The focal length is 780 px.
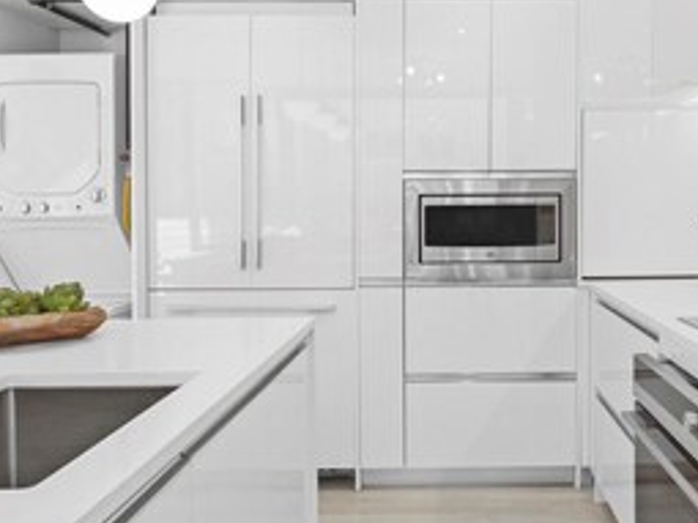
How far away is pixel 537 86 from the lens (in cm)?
333

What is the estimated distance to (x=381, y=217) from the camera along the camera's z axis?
3.46m

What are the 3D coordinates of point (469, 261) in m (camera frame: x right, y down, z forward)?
(0.55, 0.00, 3.42)

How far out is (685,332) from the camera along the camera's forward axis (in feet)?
6.30

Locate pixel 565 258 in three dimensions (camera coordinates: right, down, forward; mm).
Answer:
(979, -14, 3379)

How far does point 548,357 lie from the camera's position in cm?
338

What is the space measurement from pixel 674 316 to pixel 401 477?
172 centimetres

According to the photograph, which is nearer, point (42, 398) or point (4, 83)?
point (42, 398)

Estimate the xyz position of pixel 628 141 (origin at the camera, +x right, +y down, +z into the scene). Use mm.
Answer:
(1257, -541, 3311)

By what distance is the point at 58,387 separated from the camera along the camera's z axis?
1.69 meters

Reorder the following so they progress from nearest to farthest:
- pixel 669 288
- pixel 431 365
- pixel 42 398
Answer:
pixel 42 398
pixel 669 288
pixel 431 365

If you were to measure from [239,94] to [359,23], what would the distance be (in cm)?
61

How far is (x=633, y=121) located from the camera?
330cm

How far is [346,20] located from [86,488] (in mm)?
2765

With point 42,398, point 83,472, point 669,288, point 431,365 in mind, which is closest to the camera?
point 83,472

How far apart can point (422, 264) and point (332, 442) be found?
88cm

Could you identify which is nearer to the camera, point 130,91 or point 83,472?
point 83,472

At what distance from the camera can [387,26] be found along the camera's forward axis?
3406mm

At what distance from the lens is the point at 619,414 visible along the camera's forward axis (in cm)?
262

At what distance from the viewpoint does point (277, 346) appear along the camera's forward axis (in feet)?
6.48

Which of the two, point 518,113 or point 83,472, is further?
point 518,113

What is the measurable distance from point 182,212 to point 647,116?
210cm

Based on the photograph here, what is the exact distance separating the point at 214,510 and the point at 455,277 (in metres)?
2.12
